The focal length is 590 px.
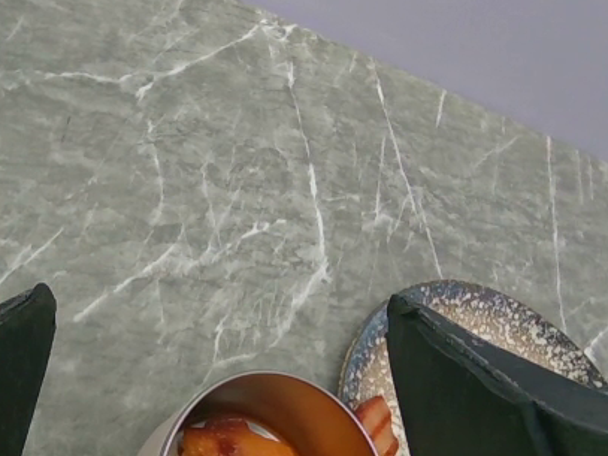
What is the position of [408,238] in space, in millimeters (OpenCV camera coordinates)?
(82, 8, 480)

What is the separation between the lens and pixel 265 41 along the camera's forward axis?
0.515 m

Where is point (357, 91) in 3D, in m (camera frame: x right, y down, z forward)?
(0.048, -0.125, 0.546)

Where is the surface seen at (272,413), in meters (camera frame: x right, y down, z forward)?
(-0.017, 0.097, 0.306)

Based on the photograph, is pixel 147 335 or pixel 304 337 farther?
pixel 304 337

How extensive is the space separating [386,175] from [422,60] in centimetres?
16.7

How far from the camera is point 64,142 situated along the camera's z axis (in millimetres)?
358

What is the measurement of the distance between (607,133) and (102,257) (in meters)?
0.604

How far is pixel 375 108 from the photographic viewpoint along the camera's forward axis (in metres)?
0.547

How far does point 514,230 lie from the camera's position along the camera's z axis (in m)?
0.560

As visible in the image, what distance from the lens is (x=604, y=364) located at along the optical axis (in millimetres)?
527

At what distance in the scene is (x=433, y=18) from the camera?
569 millimetres

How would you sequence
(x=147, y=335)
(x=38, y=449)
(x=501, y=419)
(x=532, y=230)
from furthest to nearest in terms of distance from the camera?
(x=532, y=230) > (x=147, y=335) > (x=38, y=449) > (x=501, y=419)

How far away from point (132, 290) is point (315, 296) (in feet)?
0.418

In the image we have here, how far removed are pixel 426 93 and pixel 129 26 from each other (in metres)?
0.306

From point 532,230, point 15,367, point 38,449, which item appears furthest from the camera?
point 532,230

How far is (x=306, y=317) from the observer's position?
388 mm

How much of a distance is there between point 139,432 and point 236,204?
17.0 centimetres

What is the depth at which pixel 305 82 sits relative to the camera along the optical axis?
514 mm

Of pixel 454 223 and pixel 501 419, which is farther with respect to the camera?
pixel 454 223

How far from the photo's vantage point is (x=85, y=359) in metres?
0.299

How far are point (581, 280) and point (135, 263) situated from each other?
430 millimetres
